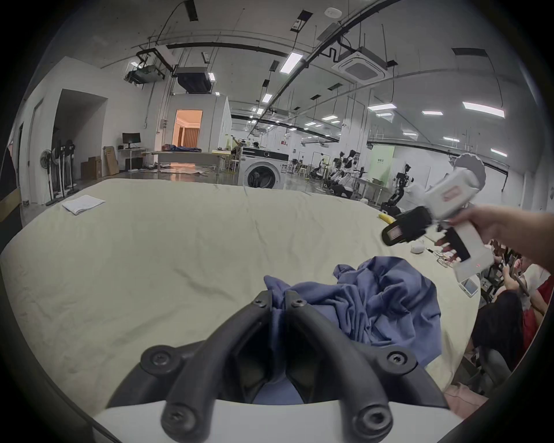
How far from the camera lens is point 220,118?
5354 mm

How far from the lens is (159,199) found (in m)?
0.525

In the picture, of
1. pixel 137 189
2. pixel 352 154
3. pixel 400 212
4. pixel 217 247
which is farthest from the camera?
pixel 352 154

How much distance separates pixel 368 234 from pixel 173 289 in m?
0.649

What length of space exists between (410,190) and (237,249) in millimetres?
5144

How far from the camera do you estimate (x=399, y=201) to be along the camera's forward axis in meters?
3.912

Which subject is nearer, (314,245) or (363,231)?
(314,245)

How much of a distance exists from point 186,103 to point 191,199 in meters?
6.969

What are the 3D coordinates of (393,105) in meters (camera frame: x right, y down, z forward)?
(3.637, -3.646, 3.398)

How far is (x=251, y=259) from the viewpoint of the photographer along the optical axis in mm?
334

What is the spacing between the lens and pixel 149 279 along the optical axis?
0.207 meters

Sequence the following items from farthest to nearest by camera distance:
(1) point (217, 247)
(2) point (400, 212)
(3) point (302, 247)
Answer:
(2) point (400, 212) → (3) point (302, 247) → (1) point (217, 247)

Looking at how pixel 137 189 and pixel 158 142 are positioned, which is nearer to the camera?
pixel 137 189

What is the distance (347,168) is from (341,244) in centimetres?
501.2

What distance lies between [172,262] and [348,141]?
307.52 inches

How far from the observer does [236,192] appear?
81.3 cm

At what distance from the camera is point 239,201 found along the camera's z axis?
66.6 cm

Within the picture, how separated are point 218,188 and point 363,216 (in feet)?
2.655

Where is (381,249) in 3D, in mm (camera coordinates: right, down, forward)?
(354, 95, 484)

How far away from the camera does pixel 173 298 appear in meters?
0.197

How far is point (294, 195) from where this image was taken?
3.148 ft

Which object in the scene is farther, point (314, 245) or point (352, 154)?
point (352, 154)

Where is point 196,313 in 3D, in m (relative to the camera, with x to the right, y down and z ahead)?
(-0.113, 0.127, 0.188)
